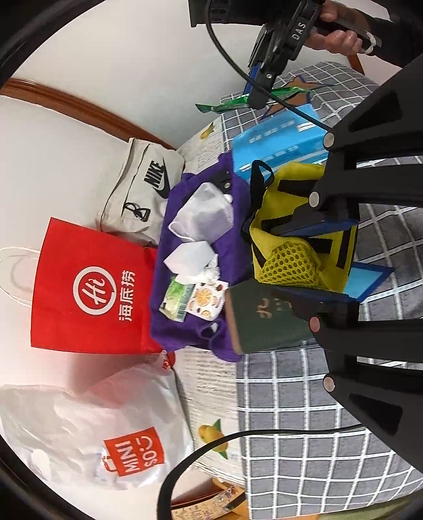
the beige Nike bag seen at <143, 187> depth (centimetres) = 41.8
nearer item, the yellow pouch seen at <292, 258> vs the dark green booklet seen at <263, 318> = yellow pouch
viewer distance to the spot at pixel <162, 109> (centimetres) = 54.2
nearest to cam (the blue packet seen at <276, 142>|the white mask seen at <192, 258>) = blue packet
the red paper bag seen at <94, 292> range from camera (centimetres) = 29.3
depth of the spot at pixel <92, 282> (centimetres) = 29.3
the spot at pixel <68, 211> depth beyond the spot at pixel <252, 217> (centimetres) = 25.9
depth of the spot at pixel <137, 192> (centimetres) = 41.0
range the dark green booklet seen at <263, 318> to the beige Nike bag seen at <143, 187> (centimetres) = 39.9
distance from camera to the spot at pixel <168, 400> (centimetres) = 27.4
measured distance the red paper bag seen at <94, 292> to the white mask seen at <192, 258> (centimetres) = 18.7
